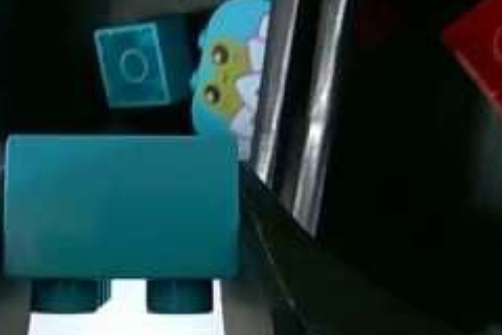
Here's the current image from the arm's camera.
Q1. I'm about to grab the cyan lego at 97,206. How wide is it?
A1. 20 mm

Q2. Please estimate the real-world length of the cyan lego at 97,206, taking its longest visible dimension.
A2. 33 mm

Q3. How far does the cyan lego at 97,206 lie from the point of view of this shot?
A3. 115 mm

